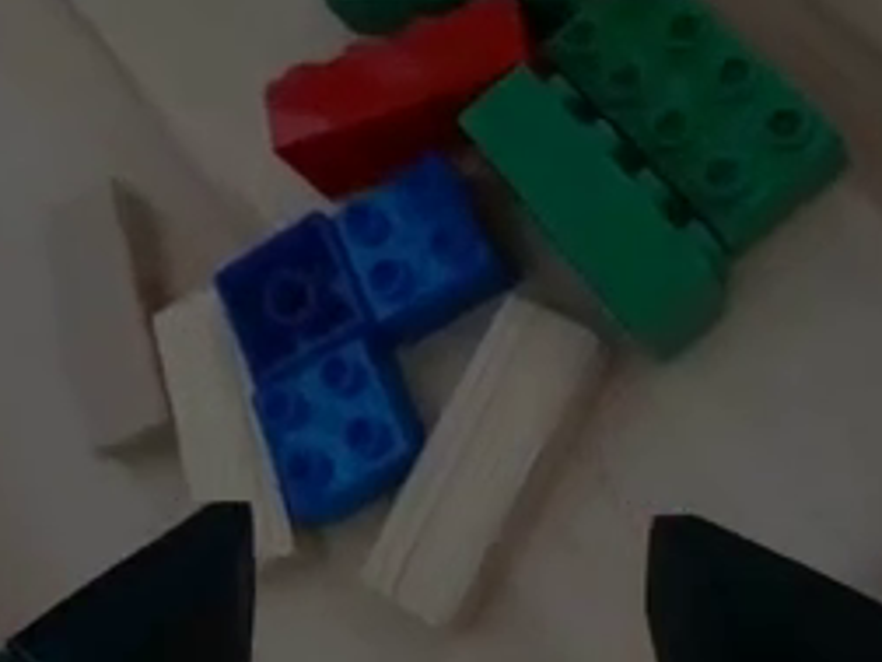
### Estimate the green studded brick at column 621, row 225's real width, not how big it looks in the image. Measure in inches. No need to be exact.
1 in or so.

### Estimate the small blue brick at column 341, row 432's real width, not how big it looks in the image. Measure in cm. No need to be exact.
Somewhere near 3 cm.

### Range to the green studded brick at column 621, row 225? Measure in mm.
232 mm from the camera.

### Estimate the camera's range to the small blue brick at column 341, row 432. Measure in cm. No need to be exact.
26 cm or so.

